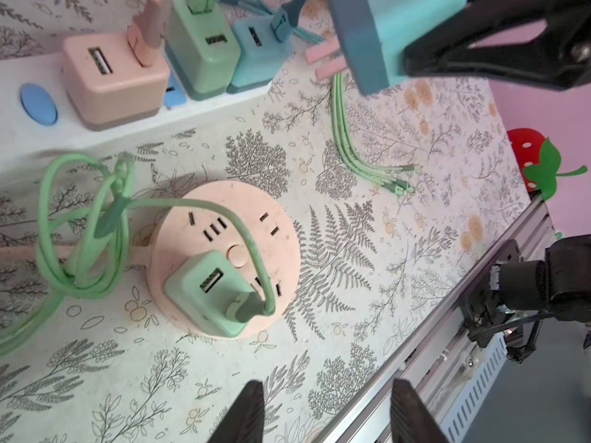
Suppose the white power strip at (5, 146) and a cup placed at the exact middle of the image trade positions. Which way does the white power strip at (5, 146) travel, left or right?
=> Right.
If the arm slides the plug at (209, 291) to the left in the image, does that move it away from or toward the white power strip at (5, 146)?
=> Toward.
